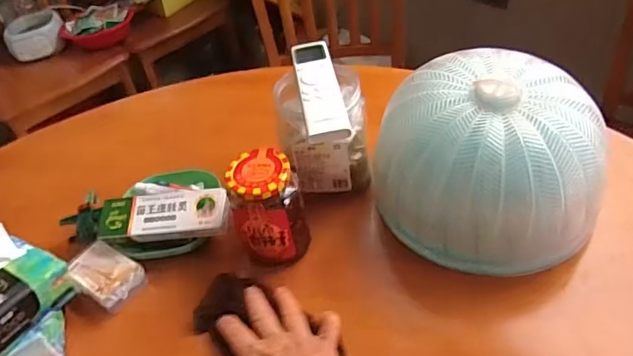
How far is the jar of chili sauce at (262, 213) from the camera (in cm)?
55.7
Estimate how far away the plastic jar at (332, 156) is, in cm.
61.8
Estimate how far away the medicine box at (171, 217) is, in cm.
58.7
